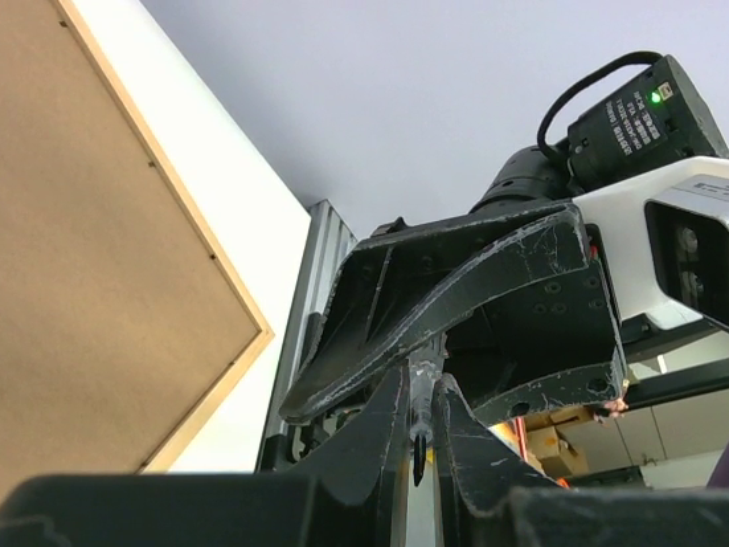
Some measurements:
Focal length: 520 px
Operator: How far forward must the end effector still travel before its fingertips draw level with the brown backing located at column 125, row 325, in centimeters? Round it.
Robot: ~17 cm.
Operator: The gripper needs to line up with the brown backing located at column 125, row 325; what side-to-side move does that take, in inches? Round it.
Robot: 9 in to the left.
